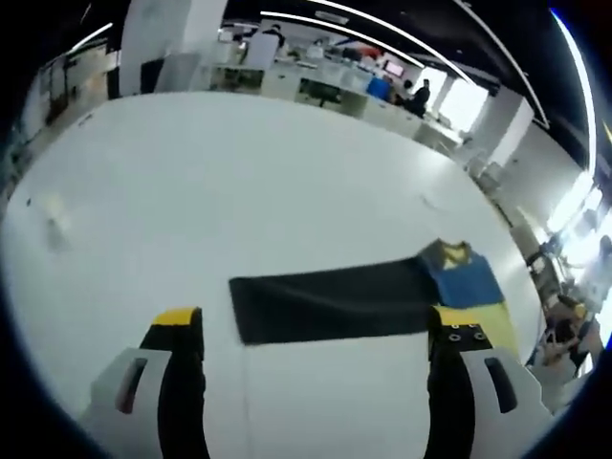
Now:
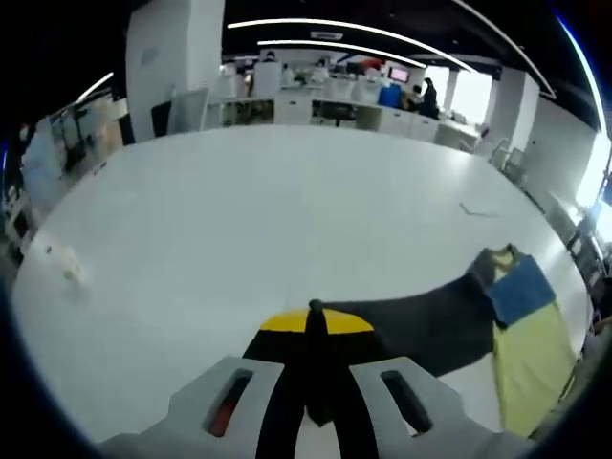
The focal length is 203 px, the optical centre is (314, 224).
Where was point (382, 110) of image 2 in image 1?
[369, 99]
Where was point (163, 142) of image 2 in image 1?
[148, 99]
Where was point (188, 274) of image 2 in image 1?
[166, 223]
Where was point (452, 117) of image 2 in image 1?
[438, 119]
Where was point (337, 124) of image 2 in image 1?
[320, 105]
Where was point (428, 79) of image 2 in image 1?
[426, 81]
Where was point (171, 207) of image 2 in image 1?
[154, 162]
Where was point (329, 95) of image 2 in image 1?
[319, 75]
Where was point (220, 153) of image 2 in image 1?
[205, 116]
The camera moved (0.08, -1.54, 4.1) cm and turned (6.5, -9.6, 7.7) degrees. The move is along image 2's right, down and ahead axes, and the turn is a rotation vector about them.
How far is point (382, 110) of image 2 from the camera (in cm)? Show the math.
In image 1: (369, 99)
Lens distortion: too large to triangulate
Estimated depth: about 190.7 cm
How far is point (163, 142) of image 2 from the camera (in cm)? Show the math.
In image 1: (148, 99)
Lens distortion: too large to triangulate
Estimated depth: about 72.5 cm
